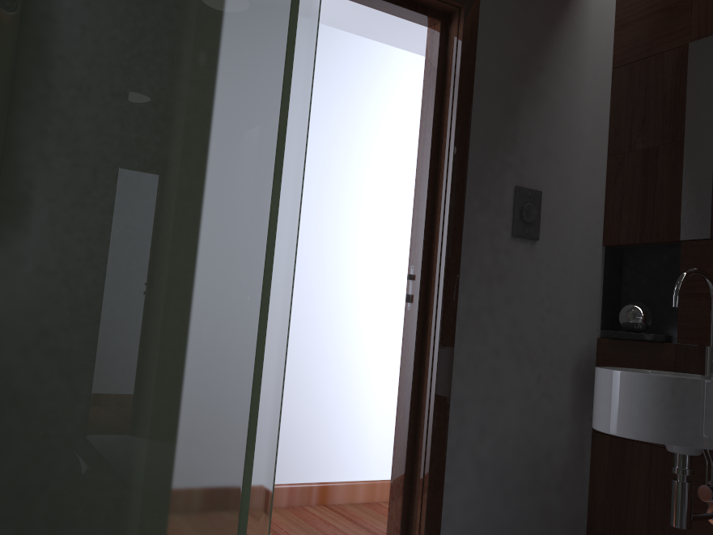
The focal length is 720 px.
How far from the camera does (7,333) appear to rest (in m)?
0.90

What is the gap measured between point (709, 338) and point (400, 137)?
224 centimetres

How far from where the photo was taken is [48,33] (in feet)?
3.05

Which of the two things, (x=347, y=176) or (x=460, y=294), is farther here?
(x=347, y=176)

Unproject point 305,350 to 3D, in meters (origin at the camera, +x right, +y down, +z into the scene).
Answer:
(-0.26, 0.42, 3.66)

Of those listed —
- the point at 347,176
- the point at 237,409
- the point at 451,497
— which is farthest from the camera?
the point at 347,176

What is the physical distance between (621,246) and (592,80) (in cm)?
59

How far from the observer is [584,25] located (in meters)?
2.46

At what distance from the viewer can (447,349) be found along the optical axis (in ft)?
7.02

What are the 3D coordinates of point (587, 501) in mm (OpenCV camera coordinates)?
(775, 786, 2405)

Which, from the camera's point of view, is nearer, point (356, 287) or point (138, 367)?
point (138, 367)

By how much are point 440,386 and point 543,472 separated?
1.66ft

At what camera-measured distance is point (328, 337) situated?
372 centimetres

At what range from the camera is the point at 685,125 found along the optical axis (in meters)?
2.22

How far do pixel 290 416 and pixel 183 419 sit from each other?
266 cm

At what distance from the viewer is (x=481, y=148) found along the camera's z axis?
7.30 ft

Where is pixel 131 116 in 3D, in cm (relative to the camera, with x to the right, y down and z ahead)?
(-31, -20, 98)

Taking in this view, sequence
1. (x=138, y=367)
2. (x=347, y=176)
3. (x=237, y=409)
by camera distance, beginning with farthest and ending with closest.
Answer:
(x=347, y=176), (x=237, y=409), (x=138, y=367)

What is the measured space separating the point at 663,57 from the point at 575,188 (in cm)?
51

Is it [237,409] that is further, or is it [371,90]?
[371,90]

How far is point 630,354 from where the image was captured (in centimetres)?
232

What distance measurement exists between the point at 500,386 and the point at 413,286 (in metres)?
0.42

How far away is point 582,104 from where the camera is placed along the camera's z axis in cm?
245
